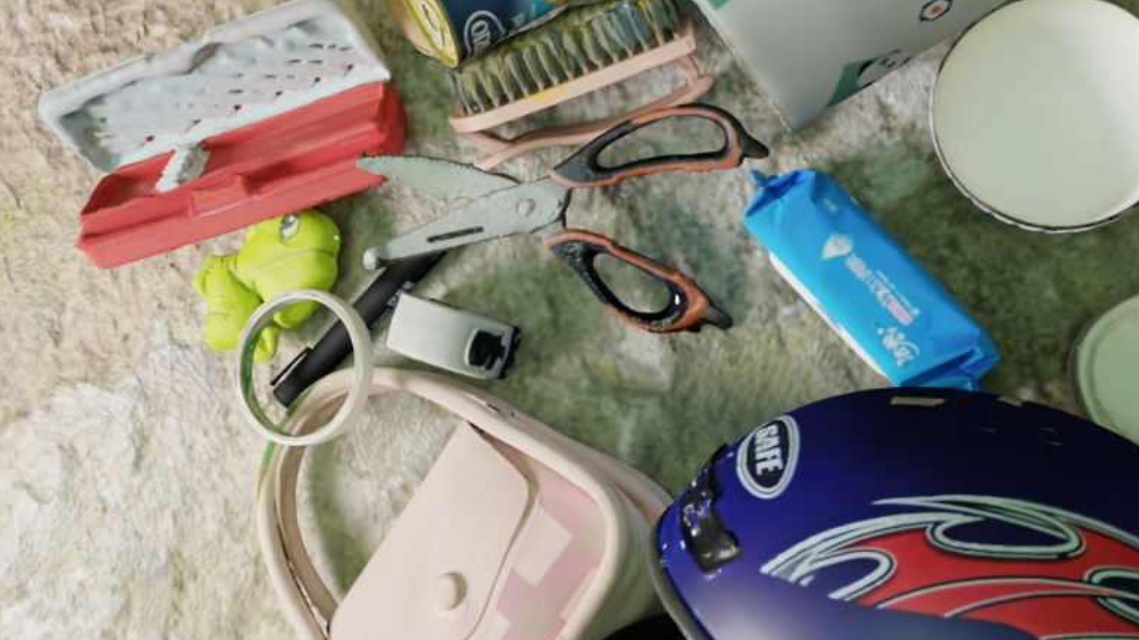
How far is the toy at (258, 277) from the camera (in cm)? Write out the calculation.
Endpoints: (328, 216), (207, 346)
True size ≈ 10.3 cm
Size in the image = √((328 − 207)² + (346 − 216)²) = 178 px
Focal length ≈ 1350 px
Depth = focal length × true size / size in the image = 1350 × 10.3 / 178 = 78.1 cm
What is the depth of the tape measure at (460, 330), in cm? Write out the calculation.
Endpoints: (390, 319), (513, 359)
True size ≈ 7.0 cm
Size in the image = √((513 − 390)² + (359 − 319)²) = 129 px
Depth = focal length × true size / size in the image = 1350 × 7.0 / 129 = 73.3 cm
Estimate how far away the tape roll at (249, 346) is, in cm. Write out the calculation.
Endpoints: (304, 289), (304, 447)
True size ≈ 8.7 cm
Size in the image = 447 − 289 = 158 px
Depth = focal length × true size / size in the image = 1350 × 8.7 / 158 = 74.3 cm
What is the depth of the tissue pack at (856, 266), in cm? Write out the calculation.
Endpoints: (754, 170), (974, 389)
True size ≈ 15.3 cm
Size in the image = √((974 − 754)² + (389 − 170)²) = 310 px
Depth = focal length × true size / size in the image = 1350 × 15.3 / 310 = 66.6 cm
